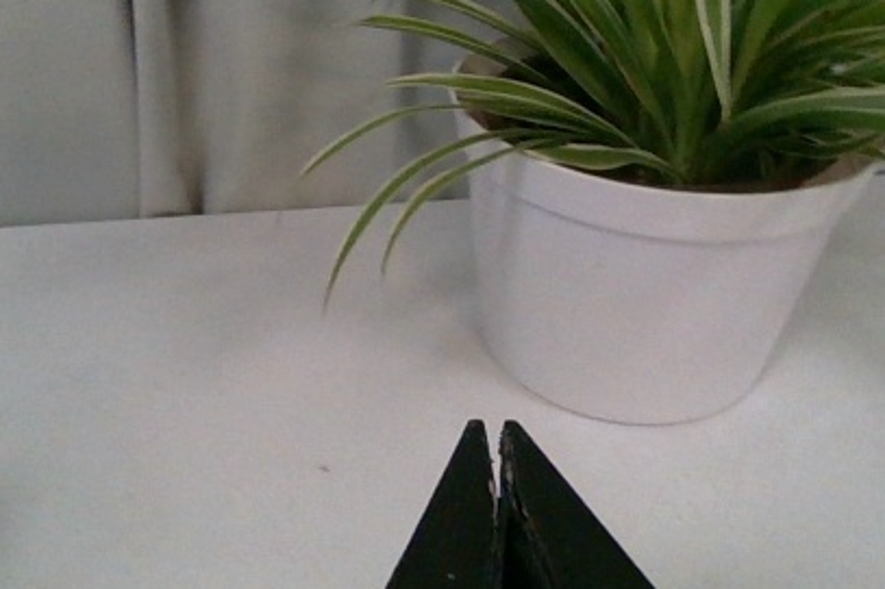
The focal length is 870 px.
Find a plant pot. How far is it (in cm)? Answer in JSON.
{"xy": [653, 294], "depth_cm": 33.7}
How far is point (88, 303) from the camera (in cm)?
46.7
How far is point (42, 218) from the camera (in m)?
0.534
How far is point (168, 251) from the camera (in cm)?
51.2
